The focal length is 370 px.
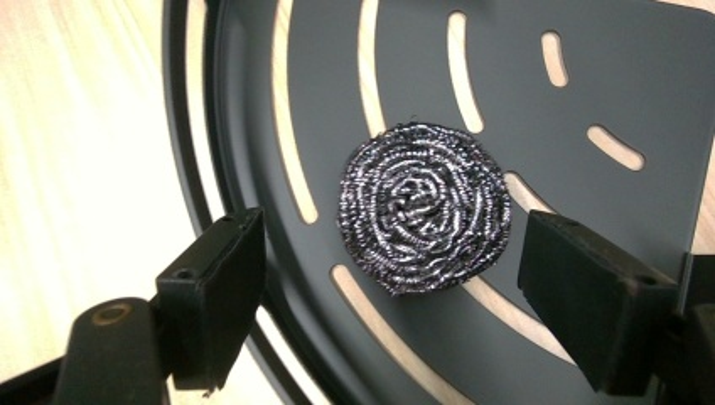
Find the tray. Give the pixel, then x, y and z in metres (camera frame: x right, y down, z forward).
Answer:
[641, 76], at (0.121, -0.053, 0.155)

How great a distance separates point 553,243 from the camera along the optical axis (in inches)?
3.30

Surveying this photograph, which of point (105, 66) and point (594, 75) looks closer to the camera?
point (594, 75)

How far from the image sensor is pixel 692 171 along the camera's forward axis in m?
0.148

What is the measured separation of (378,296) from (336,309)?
1.9cm

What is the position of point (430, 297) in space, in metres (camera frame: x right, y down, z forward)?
(0.030, 0.039, 0.151)

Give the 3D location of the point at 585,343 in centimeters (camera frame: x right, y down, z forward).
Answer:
(4.6, 2.8, 7.3)

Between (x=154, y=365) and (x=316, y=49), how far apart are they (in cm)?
15.1

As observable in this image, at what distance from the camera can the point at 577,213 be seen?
0.494 ft

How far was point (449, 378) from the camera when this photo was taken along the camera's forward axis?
146 mm

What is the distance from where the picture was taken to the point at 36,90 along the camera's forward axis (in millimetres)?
183

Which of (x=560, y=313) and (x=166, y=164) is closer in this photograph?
(x=560, y=313)

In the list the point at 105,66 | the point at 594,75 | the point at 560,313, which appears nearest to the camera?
the point at 560,313

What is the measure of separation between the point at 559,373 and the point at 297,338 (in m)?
0.105

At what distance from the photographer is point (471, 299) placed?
0.149 meters

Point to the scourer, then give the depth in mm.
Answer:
[424, 208], 117 mm

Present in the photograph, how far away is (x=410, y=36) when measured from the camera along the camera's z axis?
167mm

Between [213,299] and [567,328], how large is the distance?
2.90 inches

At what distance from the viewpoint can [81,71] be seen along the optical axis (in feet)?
0.597
